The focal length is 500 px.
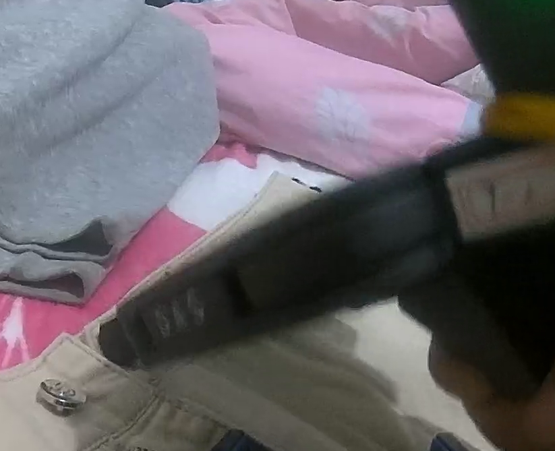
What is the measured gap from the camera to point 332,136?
0.415 meters

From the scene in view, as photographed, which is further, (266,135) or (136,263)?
(266,135)

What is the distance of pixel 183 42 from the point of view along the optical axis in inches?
13.99

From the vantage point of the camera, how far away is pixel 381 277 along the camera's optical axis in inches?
2.99

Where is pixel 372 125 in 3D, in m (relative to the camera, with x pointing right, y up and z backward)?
(0.079, 0.087, -0.423)

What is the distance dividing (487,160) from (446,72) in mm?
604

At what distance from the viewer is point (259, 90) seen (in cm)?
40.6

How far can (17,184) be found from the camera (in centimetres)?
23.5

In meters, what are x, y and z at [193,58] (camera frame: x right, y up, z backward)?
(-0.064, 0.127, -0.363)

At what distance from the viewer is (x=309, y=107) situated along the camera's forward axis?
1.349ft

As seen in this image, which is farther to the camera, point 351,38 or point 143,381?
point 351,38

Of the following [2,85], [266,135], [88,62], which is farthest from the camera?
[266,135]

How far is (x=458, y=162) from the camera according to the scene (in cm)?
7.7

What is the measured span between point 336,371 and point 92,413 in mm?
81

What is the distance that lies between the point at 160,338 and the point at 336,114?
1.133 ft

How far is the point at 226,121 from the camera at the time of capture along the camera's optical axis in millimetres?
405

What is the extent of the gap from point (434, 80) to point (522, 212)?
1.977 ft

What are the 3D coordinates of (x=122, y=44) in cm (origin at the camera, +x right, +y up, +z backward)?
(-10.2, 12.2, -30.7)

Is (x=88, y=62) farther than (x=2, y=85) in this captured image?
Yes

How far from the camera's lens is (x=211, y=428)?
5.59 inches

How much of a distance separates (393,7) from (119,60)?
0.442m

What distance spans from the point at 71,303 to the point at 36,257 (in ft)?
0.108

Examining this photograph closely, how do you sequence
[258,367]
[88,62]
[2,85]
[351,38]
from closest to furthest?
[258,367] → [2,85] → [88,62] → [351,38]
